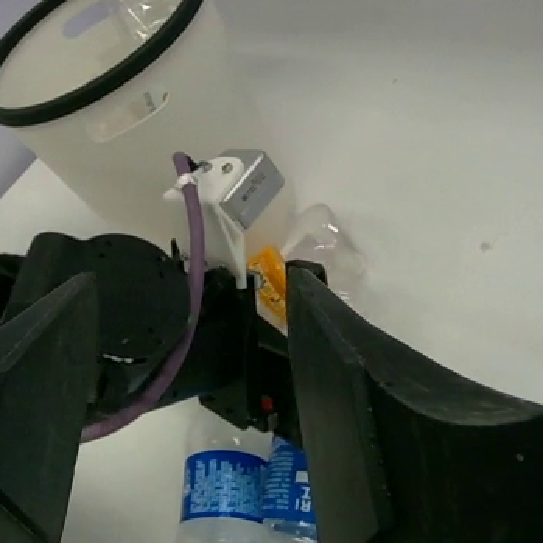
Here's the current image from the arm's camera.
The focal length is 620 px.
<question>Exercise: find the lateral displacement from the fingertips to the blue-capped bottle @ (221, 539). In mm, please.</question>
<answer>The lateral offset of the blue-capped bottle @ (221, 539) from the gripper fingertips is 10 mm to the right.</answer>
